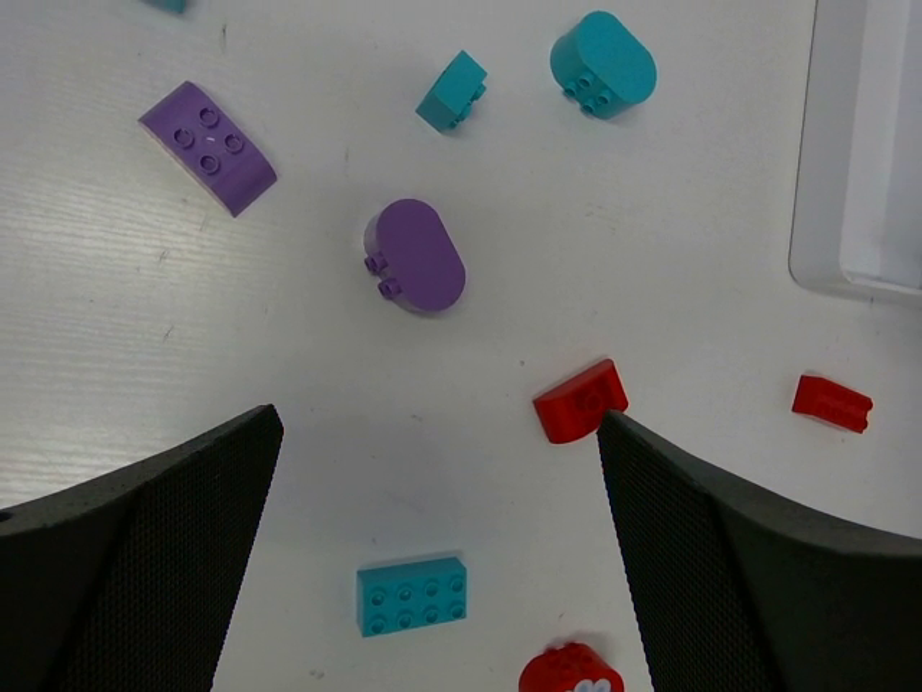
Operator: Starting at the purple oval lego at 418,255 and applying the offset to the purple curved lego at 208,146 twice, on which side of the purple curved lego at 208,146 do you land, left or right?
Robot: Left
Operator: In a 1x2 grid whose cells are indexed by decreasing x, which cell contains the purple curved lego at 208,146, column 1 or column 0?
Robot: Column 1
Operator: Reading the image line by line, starting at the top like a page of text, which of the teal brick at 414,596 or the purple curved lego at 208,146 comes later?
Robot: The teal brick
